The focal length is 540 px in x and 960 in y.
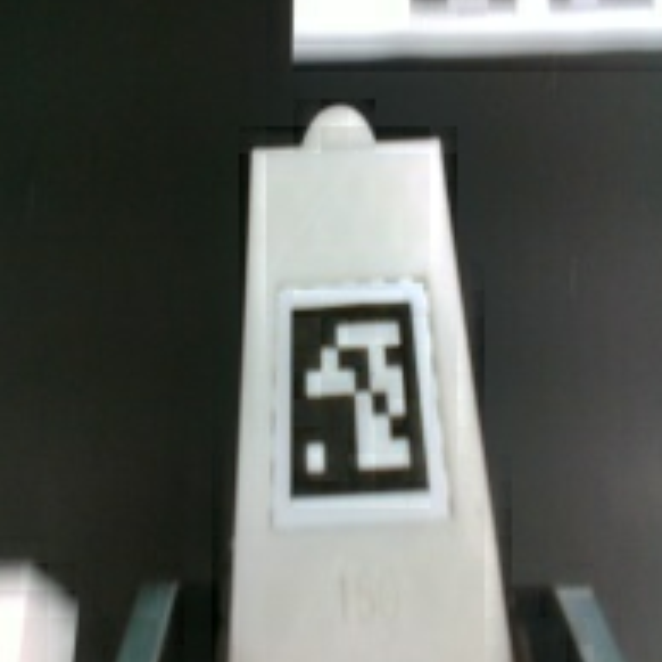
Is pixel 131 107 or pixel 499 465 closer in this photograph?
pixel 499 465

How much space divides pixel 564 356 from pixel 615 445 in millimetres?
23

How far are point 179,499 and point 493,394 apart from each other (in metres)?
0.11

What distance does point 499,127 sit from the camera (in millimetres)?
222

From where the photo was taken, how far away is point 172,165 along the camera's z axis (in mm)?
220

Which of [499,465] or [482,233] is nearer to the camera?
[499,465]

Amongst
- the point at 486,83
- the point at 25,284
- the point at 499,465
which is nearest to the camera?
the point at 499,465

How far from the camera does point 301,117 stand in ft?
0.74

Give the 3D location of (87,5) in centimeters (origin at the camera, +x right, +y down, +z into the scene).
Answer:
(-11.1, -8.4, 24.7)

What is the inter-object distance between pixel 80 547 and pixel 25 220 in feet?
0.28

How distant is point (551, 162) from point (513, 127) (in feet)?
0.06

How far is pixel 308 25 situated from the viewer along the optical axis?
0.24m

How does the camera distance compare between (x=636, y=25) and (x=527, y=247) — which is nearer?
(x=527, y=247)

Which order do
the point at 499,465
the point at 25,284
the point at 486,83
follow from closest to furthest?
1. the point at 499,465
2. the point at 25,284
3. the point at 486,83

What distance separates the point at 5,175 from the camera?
21.9cm

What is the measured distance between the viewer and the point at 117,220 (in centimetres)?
21.2

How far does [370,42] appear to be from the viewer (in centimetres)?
23.6

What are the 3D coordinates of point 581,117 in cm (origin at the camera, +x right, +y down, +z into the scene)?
(10.3, -4.9, 22.3)

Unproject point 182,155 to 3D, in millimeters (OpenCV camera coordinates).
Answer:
(-61, -41, 221)

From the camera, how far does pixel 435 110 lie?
22.5cm

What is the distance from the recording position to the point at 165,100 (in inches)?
9.03

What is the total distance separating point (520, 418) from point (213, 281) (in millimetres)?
115

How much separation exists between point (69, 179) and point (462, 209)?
157 mm
